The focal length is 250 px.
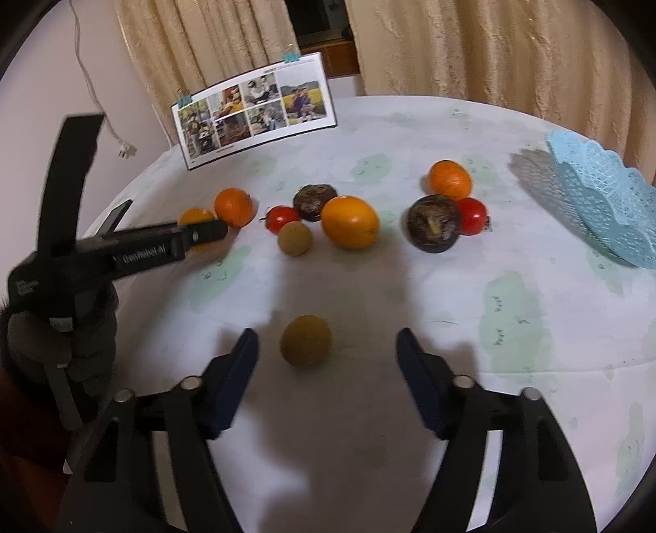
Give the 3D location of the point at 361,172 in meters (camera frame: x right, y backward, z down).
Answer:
(0.039, -0.254, -0.103)

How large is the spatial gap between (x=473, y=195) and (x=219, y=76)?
81.9cm

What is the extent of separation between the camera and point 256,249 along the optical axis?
0.204 metres

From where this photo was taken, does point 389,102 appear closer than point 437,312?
No

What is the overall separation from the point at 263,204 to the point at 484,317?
0.222 meters

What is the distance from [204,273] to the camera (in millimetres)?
199

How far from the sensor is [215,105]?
351 millimetres

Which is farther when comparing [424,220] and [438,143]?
[438,143]

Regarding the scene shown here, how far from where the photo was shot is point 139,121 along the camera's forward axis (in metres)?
0.675

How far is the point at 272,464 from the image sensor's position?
3.87 inches

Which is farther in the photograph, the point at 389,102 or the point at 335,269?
the point at 389,102

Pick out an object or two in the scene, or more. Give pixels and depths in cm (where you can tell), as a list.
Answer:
- small tan fruit [305, 340]: 12.2 cm
- held fruit [195, 217]
- light blue lace basket [606, 204]

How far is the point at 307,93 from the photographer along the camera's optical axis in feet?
1.143

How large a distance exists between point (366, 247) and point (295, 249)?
0.050 metres

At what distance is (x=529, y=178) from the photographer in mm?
198

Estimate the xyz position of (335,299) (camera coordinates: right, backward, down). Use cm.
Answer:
(0.7, -15.7, 1.9)

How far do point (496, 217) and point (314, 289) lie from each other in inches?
6.27

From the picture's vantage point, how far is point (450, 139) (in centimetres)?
27.9
